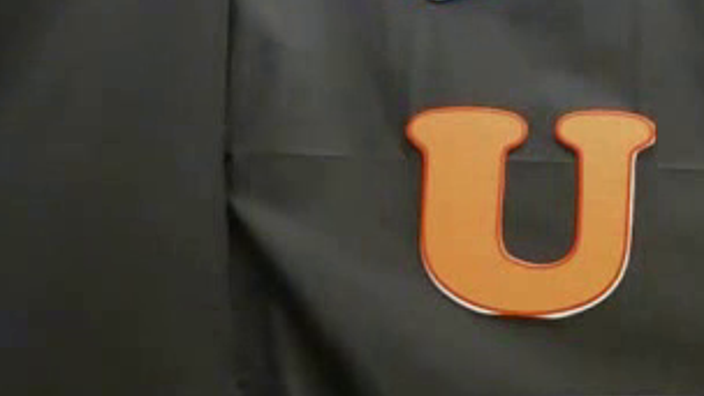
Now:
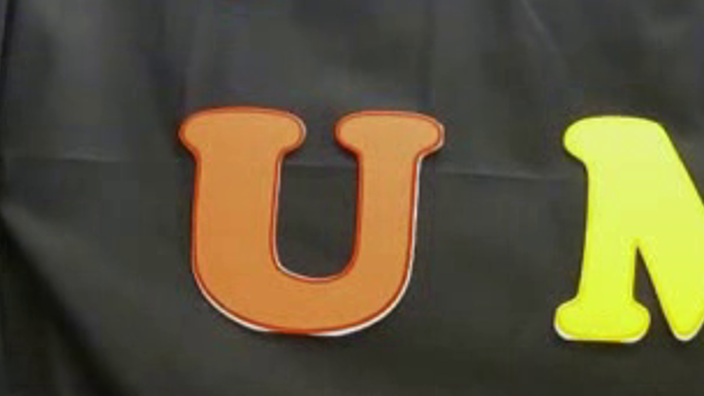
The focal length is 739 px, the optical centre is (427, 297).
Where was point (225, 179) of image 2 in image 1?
[453, 173]
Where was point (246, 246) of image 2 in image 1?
[473, 235]
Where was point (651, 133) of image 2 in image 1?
out of view
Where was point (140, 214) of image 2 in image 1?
[367, 205]
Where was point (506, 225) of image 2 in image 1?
out of view
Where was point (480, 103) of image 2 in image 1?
[685, 103]
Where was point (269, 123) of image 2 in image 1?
[493, 122]
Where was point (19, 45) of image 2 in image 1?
[240, 46]
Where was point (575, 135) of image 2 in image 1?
out of view
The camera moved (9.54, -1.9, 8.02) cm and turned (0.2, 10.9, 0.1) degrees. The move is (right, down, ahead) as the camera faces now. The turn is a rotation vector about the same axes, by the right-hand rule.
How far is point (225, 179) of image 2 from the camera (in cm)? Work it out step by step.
Same point in image 1: (453, 173)
Lens distortion: too large to triangulate
Depth ≈ 84.1 cm
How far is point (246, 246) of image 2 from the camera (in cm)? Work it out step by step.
Same point in image 1: (473, 235)
Lens distortion: too large to triangulate
Depth ≈ 84.2 cm
